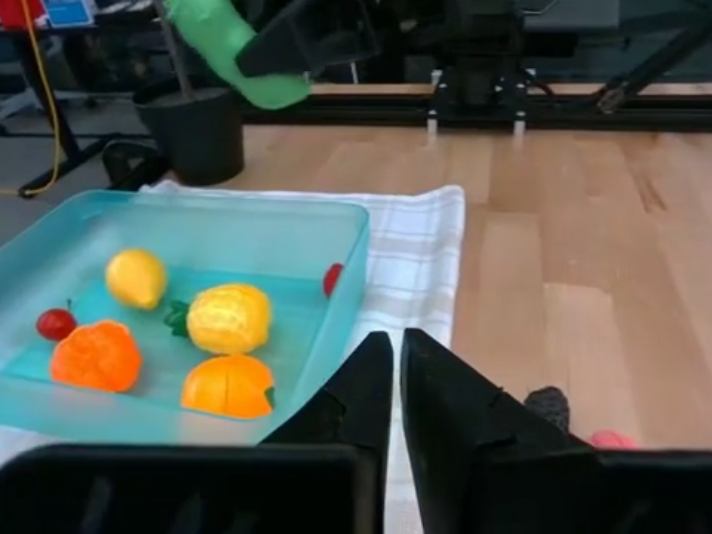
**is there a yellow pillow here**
no

